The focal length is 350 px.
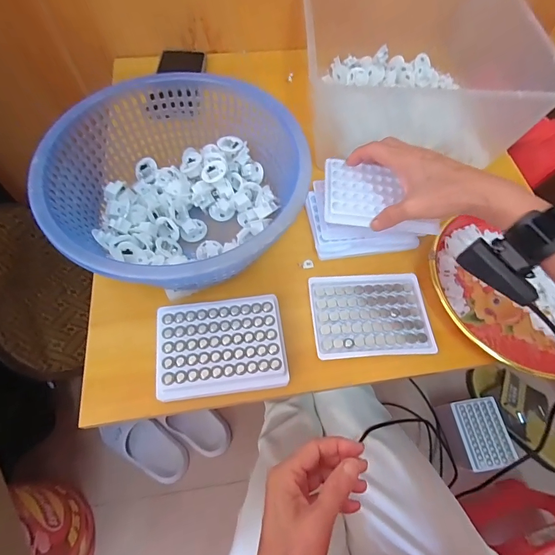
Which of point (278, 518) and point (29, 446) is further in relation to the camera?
point (29, 446)

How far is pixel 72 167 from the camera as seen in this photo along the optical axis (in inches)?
15.66

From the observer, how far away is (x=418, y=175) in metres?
0.329

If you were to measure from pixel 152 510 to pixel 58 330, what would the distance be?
18.63 inches

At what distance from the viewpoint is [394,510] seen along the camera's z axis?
16.54 inches

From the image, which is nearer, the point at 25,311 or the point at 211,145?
the point at 211,145

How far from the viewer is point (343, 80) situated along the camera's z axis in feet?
1.891

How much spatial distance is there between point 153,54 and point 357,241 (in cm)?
50.0

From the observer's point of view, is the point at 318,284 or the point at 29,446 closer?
the point at 318,284

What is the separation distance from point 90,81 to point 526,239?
0.743 m

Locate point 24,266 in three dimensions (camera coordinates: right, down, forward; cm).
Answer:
(-51.4, -2.3, 71.7)

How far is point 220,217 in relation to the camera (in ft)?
1.491

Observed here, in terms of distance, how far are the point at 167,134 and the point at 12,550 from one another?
0.510 meters

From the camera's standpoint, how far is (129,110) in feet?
1.425

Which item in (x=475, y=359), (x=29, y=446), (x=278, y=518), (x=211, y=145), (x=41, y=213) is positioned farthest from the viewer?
(x=29, y=446)

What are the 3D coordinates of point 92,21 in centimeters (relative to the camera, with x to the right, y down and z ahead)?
(-30.3, -42.0, 58.1)

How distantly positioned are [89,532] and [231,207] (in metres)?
0.681

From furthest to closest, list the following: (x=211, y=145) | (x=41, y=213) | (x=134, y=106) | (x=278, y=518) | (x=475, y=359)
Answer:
(x=211, y=145), (x=134, y=106), (x=475, y=359), (x=41, y=213), (x=278, y=518)

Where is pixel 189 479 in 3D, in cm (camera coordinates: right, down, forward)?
(-22.7, 51.9, 90.8)

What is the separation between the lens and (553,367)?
38.1 cm

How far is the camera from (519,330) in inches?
15.75

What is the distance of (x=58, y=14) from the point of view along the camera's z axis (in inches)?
22.50

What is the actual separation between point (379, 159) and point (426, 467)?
40.3 cm
